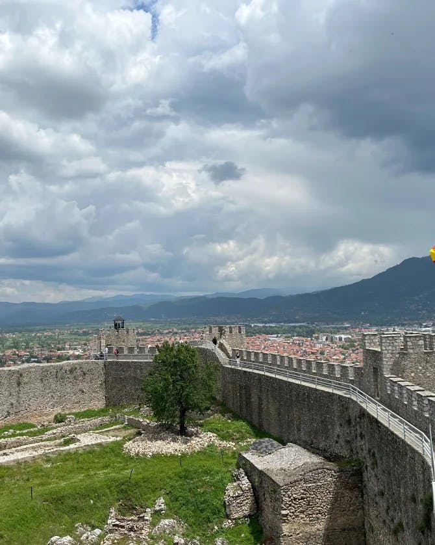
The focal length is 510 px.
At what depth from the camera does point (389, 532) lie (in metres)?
13.1

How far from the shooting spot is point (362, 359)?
1805 centimetres

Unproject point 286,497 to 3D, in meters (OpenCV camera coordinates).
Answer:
(2.06, 6.67, 15.28)

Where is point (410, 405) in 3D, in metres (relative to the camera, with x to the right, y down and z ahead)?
(4.92, 3.40, 13.15)

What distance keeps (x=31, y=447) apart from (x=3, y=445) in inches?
79.4

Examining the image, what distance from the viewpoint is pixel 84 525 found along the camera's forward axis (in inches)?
641

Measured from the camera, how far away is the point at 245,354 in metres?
29.9

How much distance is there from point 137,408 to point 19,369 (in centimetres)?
748

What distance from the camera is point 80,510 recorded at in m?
16.9

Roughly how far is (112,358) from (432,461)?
28364mm

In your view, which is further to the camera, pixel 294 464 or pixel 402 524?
pixel 294 464

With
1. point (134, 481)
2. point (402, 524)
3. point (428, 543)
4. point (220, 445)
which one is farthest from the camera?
point (220, 445)

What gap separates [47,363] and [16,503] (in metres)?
16.3

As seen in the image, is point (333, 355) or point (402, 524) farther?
point (333, 355)

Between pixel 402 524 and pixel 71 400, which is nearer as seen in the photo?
pixel 402 524

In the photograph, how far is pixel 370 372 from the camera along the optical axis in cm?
1706

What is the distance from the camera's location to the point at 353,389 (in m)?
17.9

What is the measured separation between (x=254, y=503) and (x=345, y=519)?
3242mm

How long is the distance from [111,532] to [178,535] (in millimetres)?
2087

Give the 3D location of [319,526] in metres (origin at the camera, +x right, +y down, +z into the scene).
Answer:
(3.08, 7.63, 15.46)

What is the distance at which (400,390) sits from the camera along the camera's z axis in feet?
45.6

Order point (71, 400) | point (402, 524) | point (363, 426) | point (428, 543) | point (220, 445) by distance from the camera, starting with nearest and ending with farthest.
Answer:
point (428, 543)
point (402, 524)
point (363, 426)
point (220, 445)
point (71, 400)

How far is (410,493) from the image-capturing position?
1118cm
